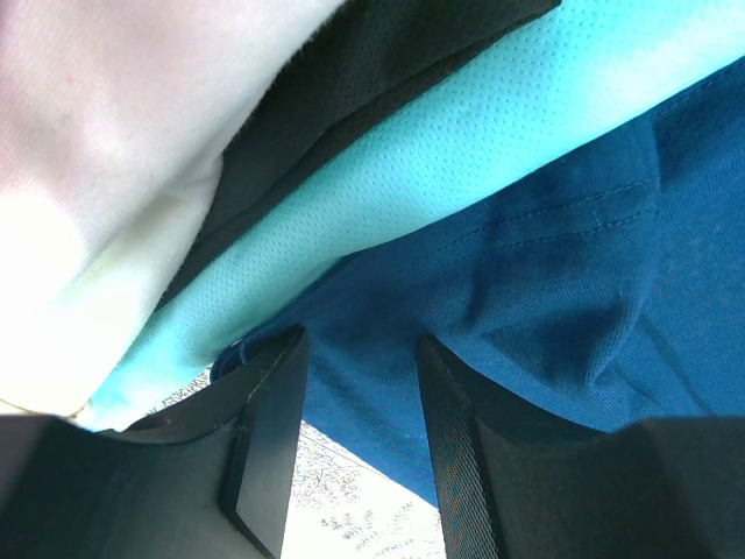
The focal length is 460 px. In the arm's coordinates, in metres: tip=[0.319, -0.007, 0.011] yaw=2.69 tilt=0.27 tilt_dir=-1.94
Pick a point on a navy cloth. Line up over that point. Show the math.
Navy cloth: at (588, 285)
Going straight down, the gripper lands at: (359, 339)
Error right in the image ≈ 0.062 m
Error up in the image ≈ 0.031 m
Image right, in the arm's axes = (cos(yaw), sin(yaw)) = (cos(2.69), sin(2.69)) = (-0.900, 0.436)
Image up, in the arm's axes = (-sin(yaw), cos(yaw)) = (-0.436, -0.900)
Move = error right * image right + error up * image up = 0.062 * (-0.900, 0.436) + 0.031 * (-0.436, -0.900) = (-0.069, -0.001) m
New position = tip + move = (0.319, -0.007) + (-0.069, -0.001) = (0.250, -0.008) m
Length of the move = sqrt((-0.069)^2 + (-0.001)^2) = 0.069 m
Lined up to begin with (within 0.02 m)? 0.069 >= 0.02, so no
